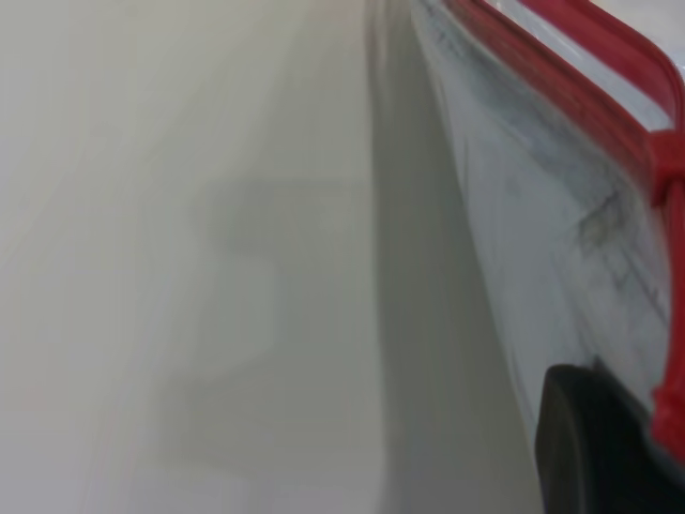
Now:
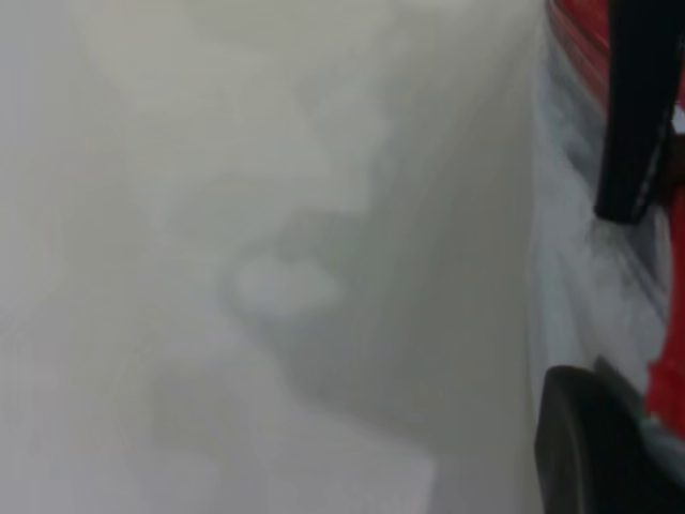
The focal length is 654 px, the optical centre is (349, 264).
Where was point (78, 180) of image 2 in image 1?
[245, 15]
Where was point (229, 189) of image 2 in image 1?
[373, 56]
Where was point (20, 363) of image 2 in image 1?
[167, 137]
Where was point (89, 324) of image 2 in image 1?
[231, 125]
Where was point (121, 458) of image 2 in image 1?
[237, 230]
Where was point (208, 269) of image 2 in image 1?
[340, 112]
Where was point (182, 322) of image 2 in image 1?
[310, 146]
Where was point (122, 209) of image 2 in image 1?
[278, 47]
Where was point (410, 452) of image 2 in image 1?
[482, 295]
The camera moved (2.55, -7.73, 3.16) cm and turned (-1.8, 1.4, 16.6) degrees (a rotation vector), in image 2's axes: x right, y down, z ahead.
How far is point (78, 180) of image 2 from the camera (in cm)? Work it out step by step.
Match in image 1: (245, 15)
Lens distortion: small
Corrected for the turn = (245, 15) rotated by (1.8, -1.4, -16.6) degrees = (156, 33)
Parallax in y = 33 - 180 = -147 px
Pixels from centre = 33 - 264 = -231 px
Depth = (focal length * move down - pixels from centre * move ahead) / parallax = (654 * (-7.73) - (-231) * 3.16) / (-147) = (-5055.42 - (-729.96)) / (-147) = -4325.46 / (-147) = 29.4 cm
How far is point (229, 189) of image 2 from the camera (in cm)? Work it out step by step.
Match in image 1: (373, 56)
Lens distortion: small
Corrected for the turn = (373, 56) rotated by (1.8, -1.4, -16.6) degrees = (293, 37)
Parallax in y = 37 - 189 = -152 px
Pixels from centre = 37 - 264 = -227 px
Depth = (focal length * move down - pixels from centre * move ahead) / parallax = (654 * (-7.73) - (-227) * 3.16) / (-152) = (-5055.42 - (-717.32)) / (-152) = -4338.1 / (-152) = 28.5 cm
